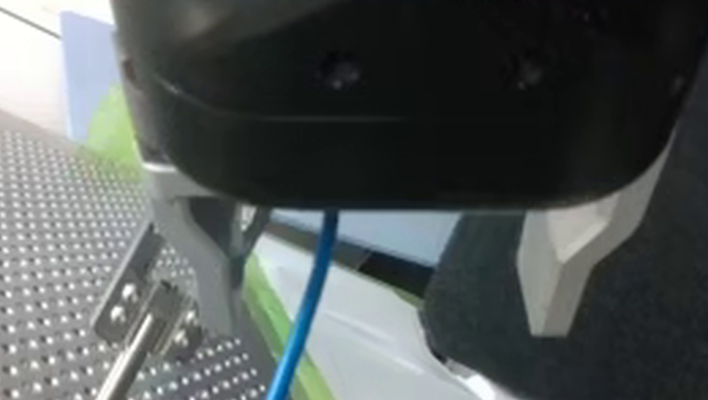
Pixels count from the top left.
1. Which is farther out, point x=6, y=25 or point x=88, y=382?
point x=6, y=25
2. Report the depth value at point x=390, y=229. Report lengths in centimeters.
110.4
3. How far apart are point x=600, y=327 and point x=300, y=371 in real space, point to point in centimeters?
41.3
